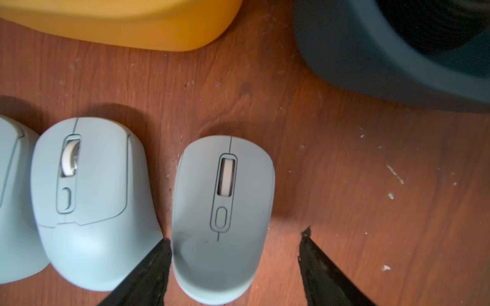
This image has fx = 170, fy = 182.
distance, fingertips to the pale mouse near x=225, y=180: 3.7 cm
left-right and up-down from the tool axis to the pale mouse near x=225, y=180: left: 0.9 cm, up: 3.2 cm
